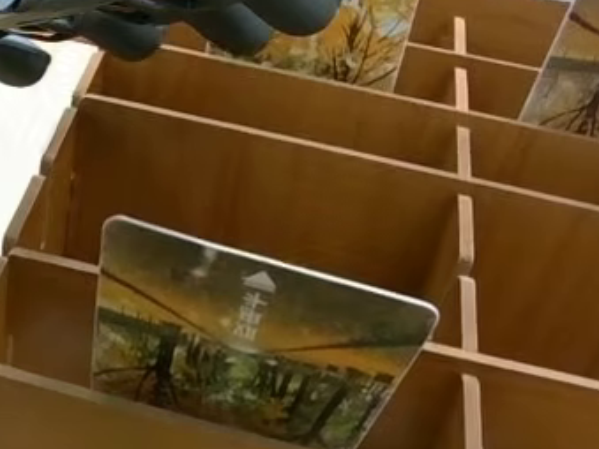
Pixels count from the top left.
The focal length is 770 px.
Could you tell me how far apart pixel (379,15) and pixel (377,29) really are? approximately 0.3 cm
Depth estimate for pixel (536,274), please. approximately 18.0 cm
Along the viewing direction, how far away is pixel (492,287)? approximately 18.1 cm
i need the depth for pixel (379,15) approximately 19.4 cm
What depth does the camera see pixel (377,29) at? approximately 19.6 cm
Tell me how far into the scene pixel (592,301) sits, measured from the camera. approximately 18.3 cm
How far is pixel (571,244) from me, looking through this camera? approximately 17.7 cm
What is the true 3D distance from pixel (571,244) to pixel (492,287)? approximately 1.8 cm
